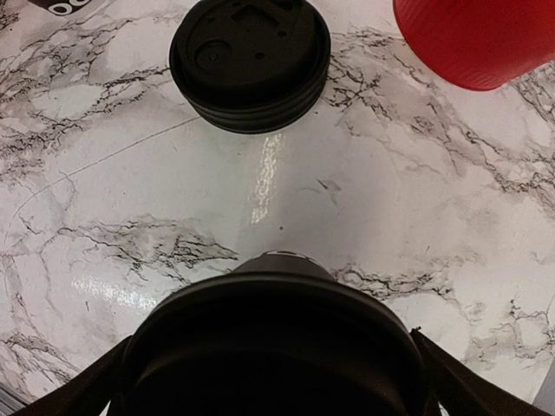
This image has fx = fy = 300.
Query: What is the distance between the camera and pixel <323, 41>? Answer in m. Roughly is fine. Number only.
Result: 0.14
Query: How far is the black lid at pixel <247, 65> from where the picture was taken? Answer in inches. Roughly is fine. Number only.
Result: 5
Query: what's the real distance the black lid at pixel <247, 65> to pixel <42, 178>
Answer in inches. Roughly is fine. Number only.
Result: 7
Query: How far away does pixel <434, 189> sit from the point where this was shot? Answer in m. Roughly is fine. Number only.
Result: 0.17
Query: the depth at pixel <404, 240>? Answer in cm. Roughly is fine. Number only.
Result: 17
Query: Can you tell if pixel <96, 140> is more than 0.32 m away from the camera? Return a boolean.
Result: False
